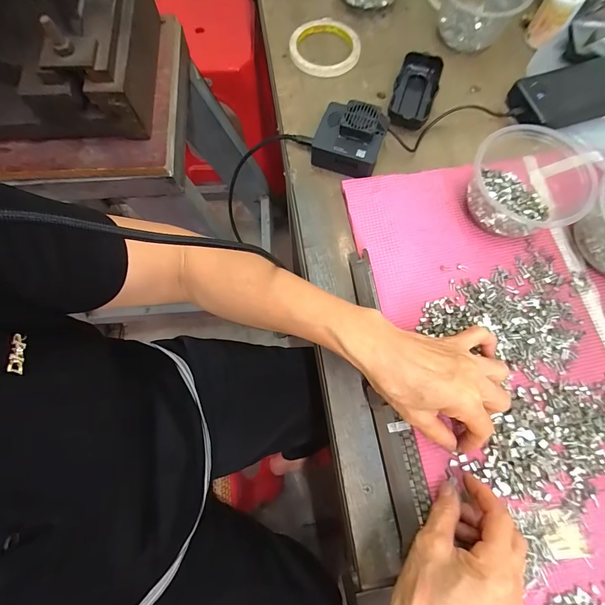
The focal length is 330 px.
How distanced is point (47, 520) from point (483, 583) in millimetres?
276

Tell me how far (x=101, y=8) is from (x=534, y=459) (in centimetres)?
68.8

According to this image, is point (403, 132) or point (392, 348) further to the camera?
point (403, 132)

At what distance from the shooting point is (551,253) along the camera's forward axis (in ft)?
1.187

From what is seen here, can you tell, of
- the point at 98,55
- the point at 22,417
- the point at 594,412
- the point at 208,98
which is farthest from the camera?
the point at 208,98

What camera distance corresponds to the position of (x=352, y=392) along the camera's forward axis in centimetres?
33.0

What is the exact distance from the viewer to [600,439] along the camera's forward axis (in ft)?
0.989

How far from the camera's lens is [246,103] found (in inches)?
34.13

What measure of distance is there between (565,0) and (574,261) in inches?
13.13

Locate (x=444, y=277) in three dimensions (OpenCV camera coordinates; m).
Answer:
(0.153, -0.026, 0.354)

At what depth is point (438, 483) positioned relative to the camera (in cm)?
29.5

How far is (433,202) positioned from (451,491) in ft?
0.973

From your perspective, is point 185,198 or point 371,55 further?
point 185,198

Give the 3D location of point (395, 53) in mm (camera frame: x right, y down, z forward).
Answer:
(129, -347, 458)

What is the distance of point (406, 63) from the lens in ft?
1.418

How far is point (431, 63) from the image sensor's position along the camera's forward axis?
43.0 cm

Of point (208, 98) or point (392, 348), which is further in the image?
point (208, 98)

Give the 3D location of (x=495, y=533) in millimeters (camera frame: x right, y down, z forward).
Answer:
(138, 166, 235)

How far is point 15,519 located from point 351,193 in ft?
1.270

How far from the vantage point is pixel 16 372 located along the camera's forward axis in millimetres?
196

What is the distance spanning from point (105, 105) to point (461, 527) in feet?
1.945

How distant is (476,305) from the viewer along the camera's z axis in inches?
13.39

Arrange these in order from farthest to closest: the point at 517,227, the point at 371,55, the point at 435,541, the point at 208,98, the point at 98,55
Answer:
the point at 208,98 > the point at 371,55 > the point at 98,55 > the point at 517,227 > the point at 435,541
